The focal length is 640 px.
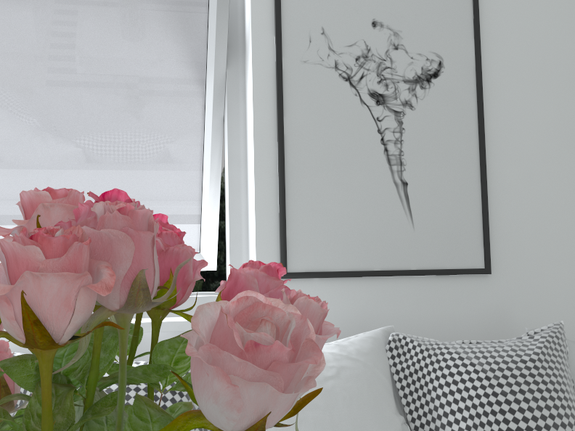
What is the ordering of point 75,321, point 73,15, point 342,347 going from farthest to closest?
point 73,15 → point 342,347 → point 75,321

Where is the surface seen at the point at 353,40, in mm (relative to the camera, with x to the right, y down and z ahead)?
(217, -578, 2153)

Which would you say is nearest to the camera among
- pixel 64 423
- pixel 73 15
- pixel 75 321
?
pixel 75 321

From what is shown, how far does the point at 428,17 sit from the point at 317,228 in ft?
2.72

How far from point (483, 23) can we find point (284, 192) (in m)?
0.94

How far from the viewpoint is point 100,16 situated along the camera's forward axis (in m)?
2.07

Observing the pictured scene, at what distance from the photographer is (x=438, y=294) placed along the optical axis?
7.03 ft

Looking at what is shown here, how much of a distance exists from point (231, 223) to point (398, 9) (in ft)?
3.01

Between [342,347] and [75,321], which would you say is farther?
[342,347]

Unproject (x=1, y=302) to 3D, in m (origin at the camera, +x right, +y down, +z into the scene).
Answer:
(-0.13, 0.04, 0.30)

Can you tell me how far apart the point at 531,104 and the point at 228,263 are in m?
1.19

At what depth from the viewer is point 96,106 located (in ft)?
7.18

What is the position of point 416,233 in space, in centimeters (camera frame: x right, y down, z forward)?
(42, 6, 214)

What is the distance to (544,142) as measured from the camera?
2284 millimetres

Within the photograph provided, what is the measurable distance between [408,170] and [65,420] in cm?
189

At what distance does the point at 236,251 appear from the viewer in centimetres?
215

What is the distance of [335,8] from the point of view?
2.15m

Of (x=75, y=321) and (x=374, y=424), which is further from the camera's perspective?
(x=374, y=424)

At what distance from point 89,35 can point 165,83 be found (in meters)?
0.29

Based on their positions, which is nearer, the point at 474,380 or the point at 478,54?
the point at 474,380

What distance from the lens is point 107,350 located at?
407mm

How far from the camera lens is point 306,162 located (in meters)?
2.08

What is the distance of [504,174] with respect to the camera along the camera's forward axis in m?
2.24
